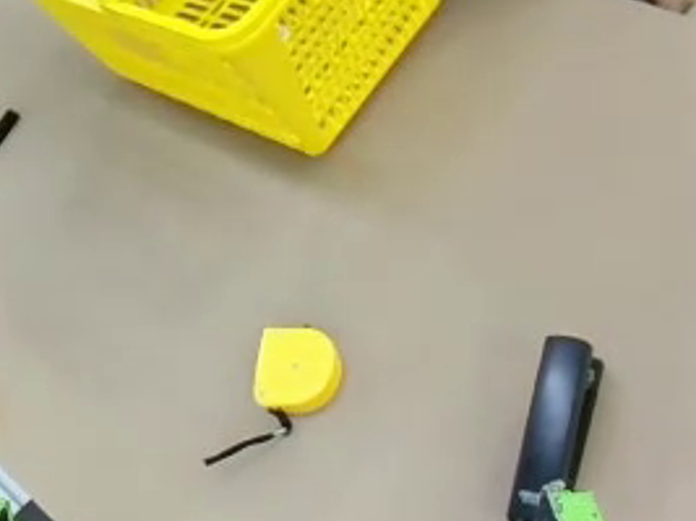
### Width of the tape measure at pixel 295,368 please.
Approximately 6 centimetres.

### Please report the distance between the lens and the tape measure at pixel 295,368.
Estimated at 64 centimetres.

